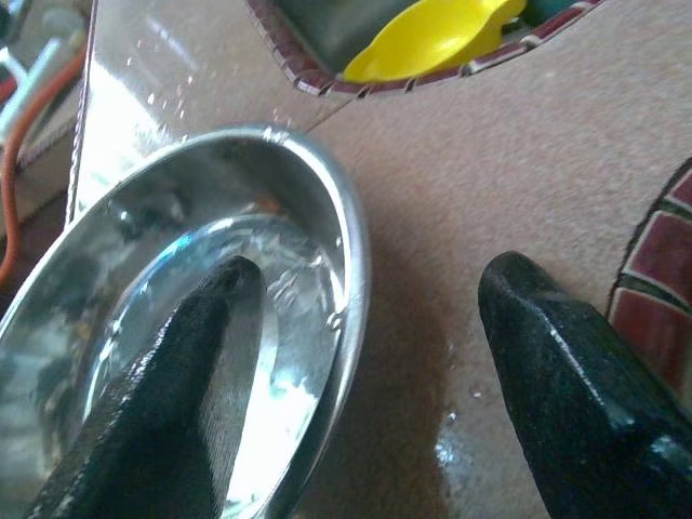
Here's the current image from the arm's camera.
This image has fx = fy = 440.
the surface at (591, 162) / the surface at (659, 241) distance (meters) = 0.025
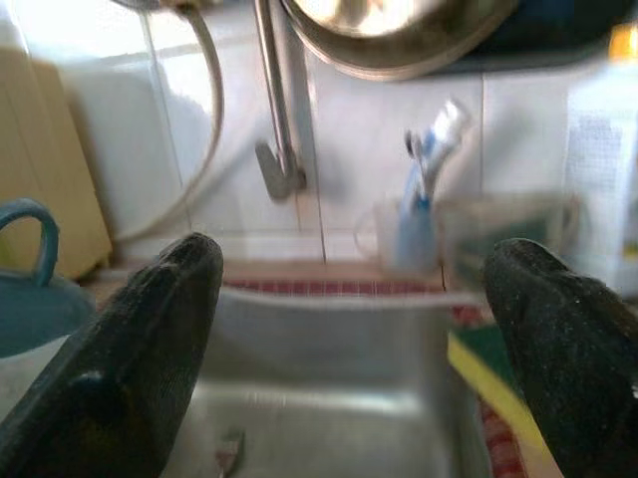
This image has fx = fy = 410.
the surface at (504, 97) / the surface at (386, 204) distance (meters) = 0.161
